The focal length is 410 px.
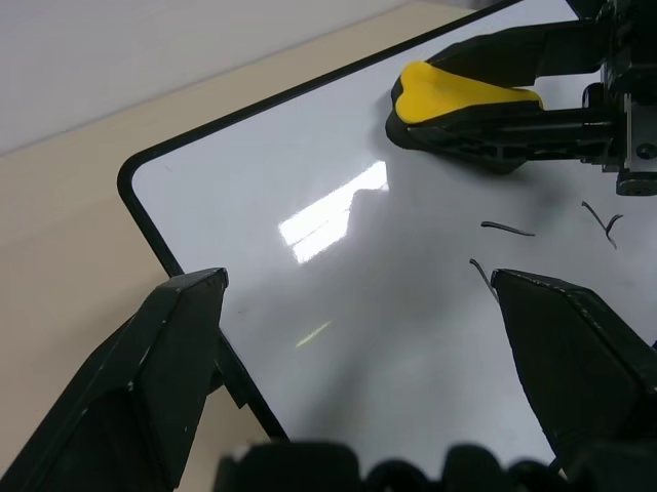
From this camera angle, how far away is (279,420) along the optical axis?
13.4cm

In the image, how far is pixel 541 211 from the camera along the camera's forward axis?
7.62 inches

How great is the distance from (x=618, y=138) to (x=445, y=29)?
109 millimetres

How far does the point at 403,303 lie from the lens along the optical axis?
0.529 ft

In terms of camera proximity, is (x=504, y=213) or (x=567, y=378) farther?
(x=504, y=213)

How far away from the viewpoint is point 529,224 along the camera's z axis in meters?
0.191

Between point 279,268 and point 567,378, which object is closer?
point 567,378

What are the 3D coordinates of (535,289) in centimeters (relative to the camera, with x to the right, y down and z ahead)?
(4.4, 0.9, 8.7)

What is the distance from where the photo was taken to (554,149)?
0.152 meters

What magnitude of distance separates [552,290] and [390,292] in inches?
3.32

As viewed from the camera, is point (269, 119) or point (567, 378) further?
point (269, 119)

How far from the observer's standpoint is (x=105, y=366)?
0.200ft

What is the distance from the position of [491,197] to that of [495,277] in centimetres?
9.4

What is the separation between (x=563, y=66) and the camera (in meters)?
0.166

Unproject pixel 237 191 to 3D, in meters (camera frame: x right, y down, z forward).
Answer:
(-0.035, -0.022, 0.154)

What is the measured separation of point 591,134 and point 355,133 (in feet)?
0.297

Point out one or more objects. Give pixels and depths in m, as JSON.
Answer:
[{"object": "drawings", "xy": [508, 229], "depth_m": 0.187}]

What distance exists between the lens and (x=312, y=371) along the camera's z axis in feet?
0.468
